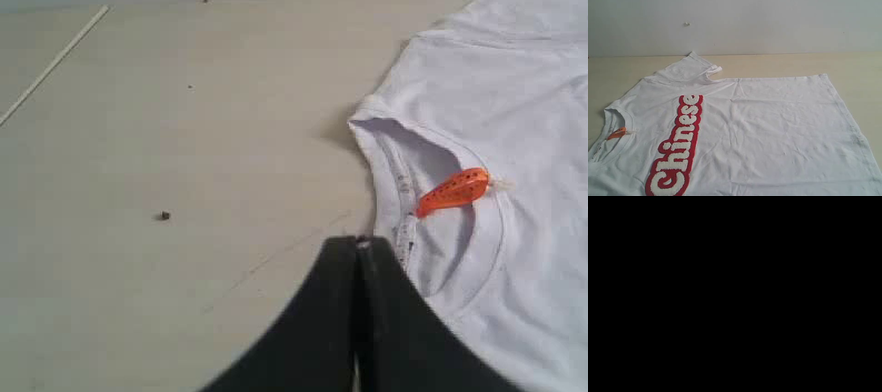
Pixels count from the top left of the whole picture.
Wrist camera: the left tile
depth from camera for the collar seen at <395, 178>
I need it in inches.
Answer:
15.1 inches
How wide does the hand have to open to take the orange toy carrot seen at <454, 190>? I need it in inches.
Answer:
0.7 inches
The orange toy carrot seen at <454, 190>, length end to end? I need it in inches.
Answer:
2.0 inches
